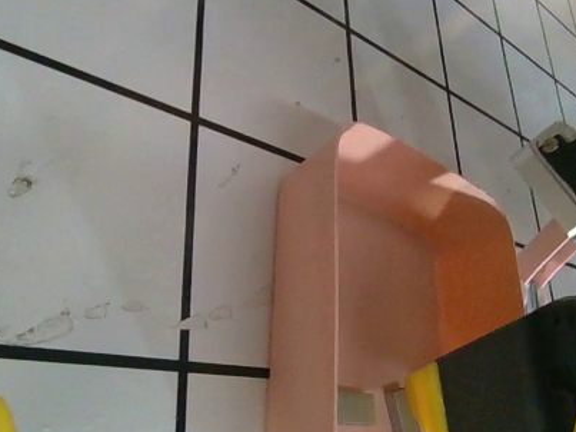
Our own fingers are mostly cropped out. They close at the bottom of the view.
### Please report the distance between the fingertips and the pink tray at (398, 265). Reply in plain English.
Distance from the fingertips to the pink tray at (398, 265): 208 mm.

